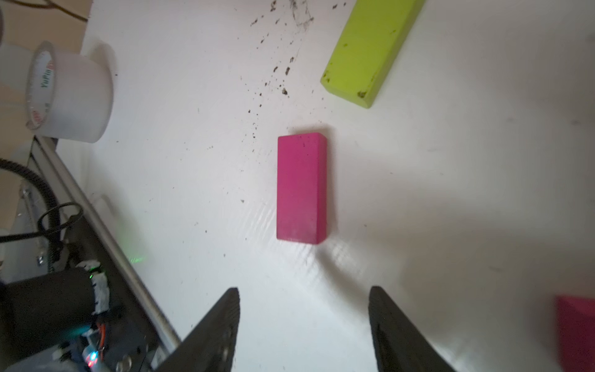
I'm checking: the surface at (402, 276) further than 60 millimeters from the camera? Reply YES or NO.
YES
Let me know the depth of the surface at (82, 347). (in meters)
roughly 0.218 meters
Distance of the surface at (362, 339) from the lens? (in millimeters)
roughly 118 millimeters
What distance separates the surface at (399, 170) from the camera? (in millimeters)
roughly 113 millimeters
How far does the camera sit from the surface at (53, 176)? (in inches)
roughly 11.6 inches
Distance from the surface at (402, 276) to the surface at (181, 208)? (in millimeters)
roughly 177 millimeters
